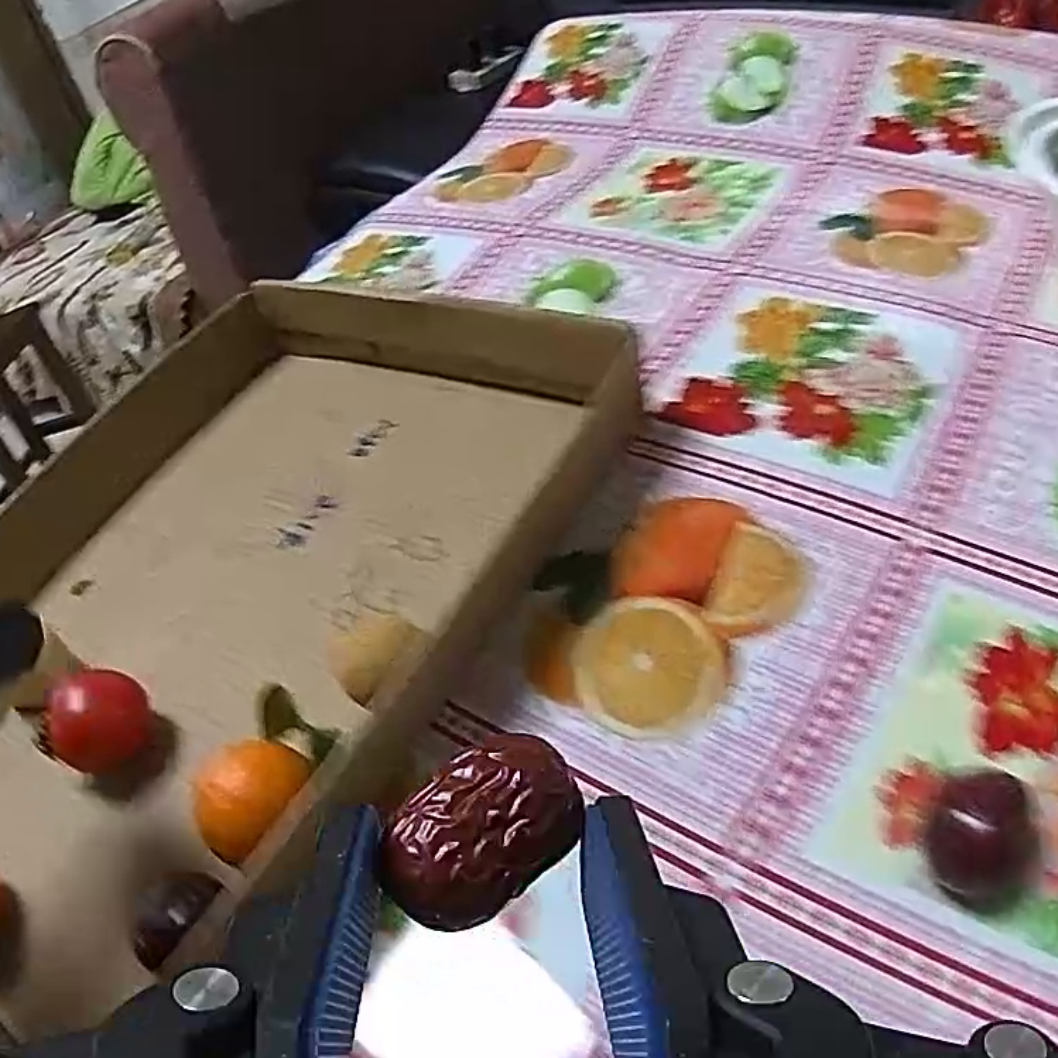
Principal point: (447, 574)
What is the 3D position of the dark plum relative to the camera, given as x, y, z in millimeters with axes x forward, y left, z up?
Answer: (159, -109, -51)
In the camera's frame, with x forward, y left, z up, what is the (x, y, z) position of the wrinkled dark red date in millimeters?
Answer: (110, -1, -32)
